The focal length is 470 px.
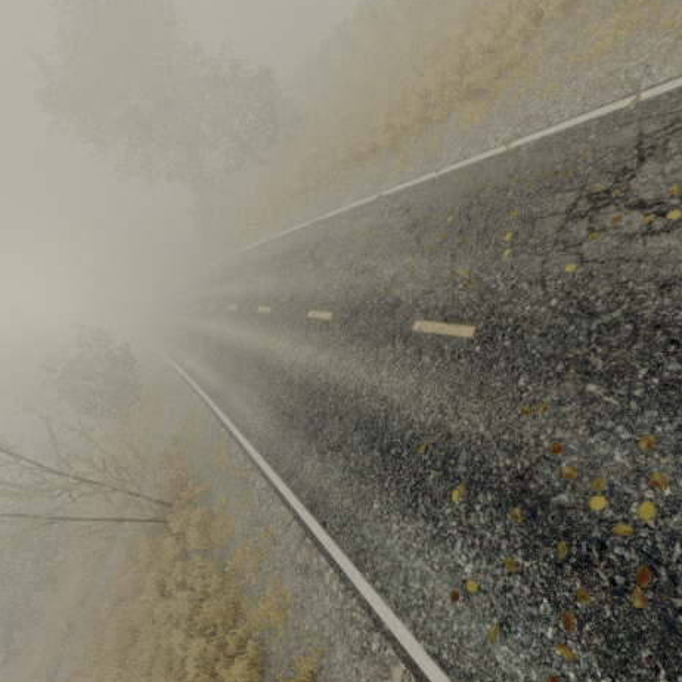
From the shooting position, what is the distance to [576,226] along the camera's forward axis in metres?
5.76

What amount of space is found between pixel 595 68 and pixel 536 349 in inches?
202

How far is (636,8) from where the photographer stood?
6.83 meters

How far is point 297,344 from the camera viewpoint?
1211 cm

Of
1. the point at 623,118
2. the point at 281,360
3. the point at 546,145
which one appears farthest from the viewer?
the point at 281,360

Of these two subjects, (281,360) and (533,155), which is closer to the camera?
(533,155)

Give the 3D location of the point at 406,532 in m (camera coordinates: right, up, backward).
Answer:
(0.83, -2.35, -6.20)

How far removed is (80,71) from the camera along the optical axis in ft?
84.2

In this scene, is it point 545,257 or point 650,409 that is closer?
point 650,409

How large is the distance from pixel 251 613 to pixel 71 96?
28.1m

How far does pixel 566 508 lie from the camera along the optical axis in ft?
14.8

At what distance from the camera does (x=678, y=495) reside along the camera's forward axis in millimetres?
3760

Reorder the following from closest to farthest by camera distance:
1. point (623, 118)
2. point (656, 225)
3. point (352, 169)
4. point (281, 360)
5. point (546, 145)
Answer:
point (656, 225), point (623, 118), point (546, 145), point (281, 360), point (352, 169)

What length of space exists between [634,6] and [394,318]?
6308mm

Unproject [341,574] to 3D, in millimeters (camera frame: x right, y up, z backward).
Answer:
(21, -3270, -7130)

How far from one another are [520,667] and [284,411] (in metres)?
7.39

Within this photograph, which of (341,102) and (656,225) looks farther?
(341,102)

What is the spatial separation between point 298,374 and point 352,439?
3.41 meters

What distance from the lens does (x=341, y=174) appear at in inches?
658

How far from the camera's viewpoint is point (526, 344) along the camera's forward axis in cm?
565
